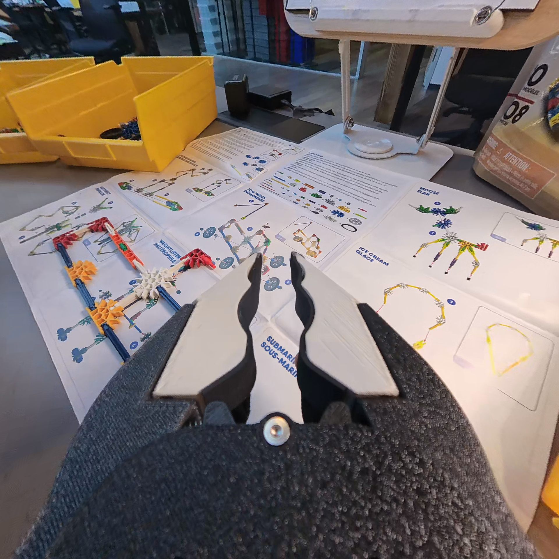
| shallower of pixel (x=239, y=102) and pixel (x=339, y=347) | Pixel (x=339, y=347). |
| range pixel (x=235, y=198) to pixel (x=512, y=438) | 34.8 cm. |
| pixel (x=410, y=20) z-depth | 24.5 cm. |
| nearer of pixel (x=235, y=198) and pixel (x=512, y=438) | Pixel (x=512, y=438). |
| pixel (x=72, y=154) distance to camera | 37.1 cm. |
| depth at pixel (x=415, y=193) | 30.6 cm. |
